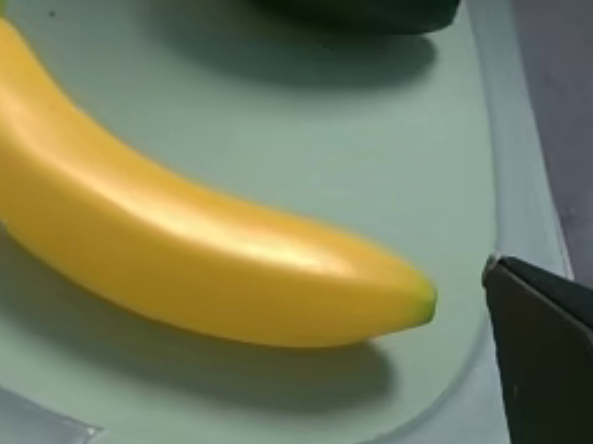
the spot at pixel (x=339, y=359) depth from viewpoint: 23.3 cm
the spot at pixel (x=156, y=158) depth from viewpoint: 26.1 cm
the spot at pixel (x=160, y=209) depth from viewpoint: 21.4 cm
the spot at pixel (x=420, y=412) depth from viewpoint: 23.0 cm
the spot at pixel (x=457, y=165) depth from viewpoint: 29.1 cm
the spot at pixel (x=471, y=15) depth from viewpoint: 34.2 cm
